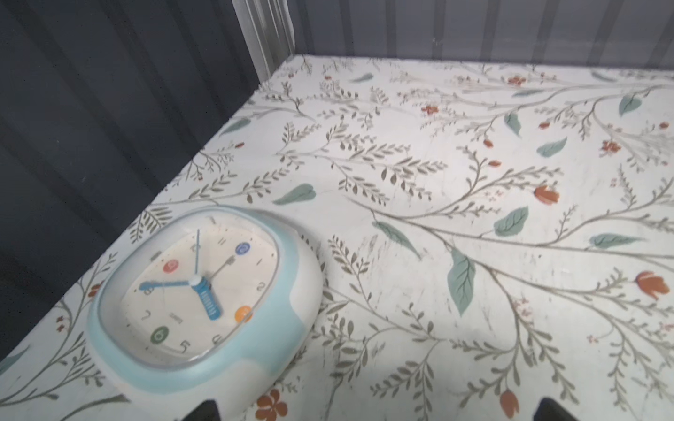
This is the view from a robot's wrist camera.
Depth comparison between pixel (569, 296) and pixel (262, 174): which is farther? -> pixel (262, 174)
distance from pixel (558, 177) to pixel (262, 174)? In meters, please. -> about 0.220 m
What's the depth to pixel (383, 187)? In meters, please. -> about 0.229 m
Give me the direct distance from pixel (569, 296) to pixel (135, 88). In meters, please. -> about 0.360 m
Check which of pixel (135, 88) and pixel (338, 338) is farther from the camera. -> pixel (135, 88)
